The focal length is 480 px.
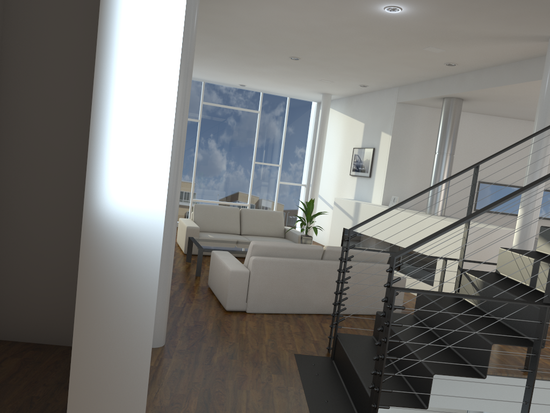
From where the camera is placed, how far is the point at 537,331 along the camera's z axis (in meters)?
2.11

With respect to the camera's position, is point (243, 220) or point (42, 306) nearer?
point (42, 306)

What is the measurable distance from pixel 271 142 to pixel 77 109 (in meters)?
5.87

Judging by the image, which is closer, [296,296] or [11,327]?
[11,327]

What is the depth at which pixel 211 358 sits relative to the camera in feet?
9.22

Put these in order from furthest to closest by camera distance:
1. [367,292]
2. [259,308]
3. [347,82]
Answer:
1. [347,82]
2. [367,292]
3. [259,308]

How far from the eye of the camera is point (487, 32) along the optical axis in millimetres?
3724

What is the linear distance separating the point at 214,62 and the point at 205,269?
275cm

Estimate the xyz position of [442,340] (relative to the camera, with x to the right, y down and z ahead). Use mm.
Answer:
(918, 665, 2604)

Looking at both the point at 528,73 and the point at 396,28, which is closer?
the point at 396,28

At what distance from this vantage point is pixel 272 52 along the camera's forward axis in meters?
5.24

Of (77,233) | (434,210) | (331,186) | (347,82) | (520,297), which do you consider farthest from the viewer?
(331,186)

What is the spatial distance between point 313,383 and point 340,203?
14.3 ft

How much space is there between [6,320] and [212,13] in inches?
114

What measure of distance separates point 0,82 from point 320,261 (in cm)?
253

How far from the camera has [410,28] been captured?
152 inches

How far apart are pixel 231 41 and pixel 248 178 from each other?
351cm

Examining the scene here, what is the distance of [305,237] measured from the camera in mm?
5317

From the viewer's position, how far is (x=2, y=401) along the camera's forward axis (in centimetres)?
208

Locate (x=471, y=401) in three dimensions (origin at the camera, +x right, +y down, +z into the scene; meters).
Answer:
(1.30, 1.21, 3.15)

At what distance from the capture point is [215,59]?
5.97 meters

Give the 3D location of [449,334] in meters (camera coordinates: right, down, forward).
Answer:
(0.93, 0.62, 2.54)

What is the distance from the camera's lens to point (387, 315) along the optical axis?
81.4 inches
